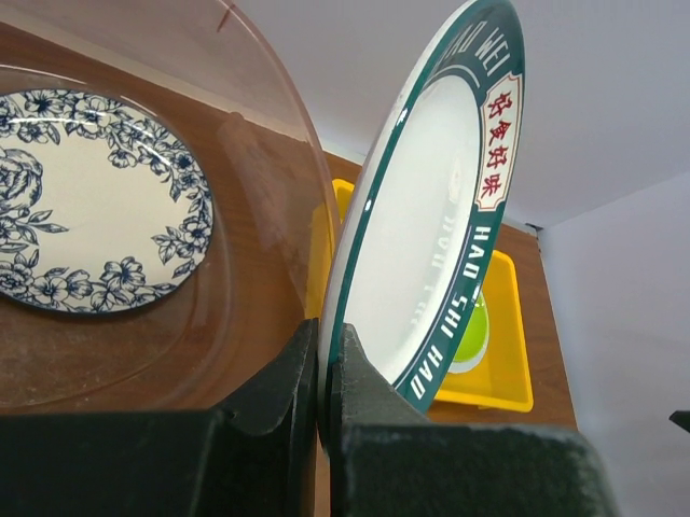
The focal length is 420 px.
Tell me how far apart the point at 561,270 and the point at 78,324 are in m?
0.900

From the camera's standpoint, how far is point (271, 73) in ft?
1.219

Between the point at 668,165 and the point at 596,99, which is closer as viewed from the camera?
the point at 596,99

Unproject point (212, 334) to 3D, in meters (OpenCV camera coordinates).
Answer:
(-0.140, 0.073, 0.423)

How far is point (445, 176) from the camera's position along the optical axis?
0.725 feet

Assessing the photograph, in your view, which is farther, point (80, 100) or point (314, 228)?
point (80, 100)

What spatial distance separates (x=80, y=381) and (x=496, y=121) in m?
0.368

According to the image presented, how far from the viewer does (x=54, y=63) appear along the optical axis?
41.1cm

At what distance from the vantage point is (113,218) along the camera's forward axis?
39.0 cm

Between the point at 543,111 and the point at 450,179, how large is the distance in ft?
1.526

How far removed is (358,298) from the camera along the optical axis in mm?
176

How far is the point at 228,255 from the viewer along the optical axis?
0.459 m

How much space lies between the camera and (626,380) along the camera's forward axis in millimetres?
780

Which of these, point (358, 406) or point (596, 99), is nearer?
point (358, 406)

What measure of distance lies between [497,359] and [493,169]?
490 mm

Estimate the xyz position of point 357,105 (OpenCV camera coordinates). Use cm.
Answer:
(0.7, -21.3, 56.8)

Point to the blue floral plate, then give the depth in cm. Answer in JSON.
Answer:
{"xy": [97, 205], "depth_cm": 38.4}

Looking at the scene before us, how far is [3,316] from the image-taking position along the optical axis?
0.326m
